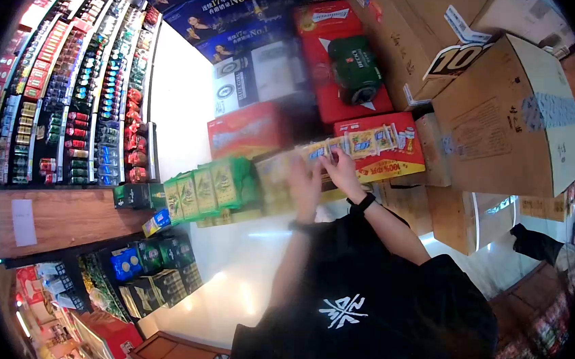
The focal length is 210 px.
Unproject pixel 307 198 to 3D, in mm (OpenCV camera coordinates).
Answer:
(47, 44, 489)

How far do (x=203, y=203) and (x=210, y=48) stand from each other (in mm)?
635

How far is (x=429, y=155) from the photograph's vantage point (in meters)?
0.55

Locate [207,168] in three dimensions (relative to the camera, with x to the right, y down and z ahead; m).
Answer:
(-0.220, -0.032, 0.549)

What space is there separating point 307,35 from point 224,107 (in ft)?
1.67

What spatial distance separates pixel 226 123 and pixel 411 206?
89.7 cm

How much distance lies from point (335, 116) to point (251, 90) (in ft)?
1.11

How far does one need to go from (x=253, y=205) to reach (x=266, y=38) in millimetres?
667

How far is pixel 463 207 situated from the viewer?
528 millimetres

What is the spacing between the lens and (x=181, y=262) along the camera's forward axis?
4.796 ft

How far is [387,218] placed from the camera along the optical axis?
1.398ft

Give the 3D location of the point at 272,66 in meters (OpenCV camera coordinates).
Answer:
(-0.058, -0.430, 0.713)

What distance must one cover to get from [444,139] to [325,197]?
0.91 m

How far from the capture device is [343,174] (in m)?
0.52

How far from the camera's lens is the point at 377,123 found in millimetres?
612

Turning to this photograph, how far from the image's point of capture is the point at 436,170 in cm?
54.0

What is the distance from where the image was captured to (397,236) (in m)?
0.39

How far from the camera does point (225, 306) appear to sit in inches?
75.86
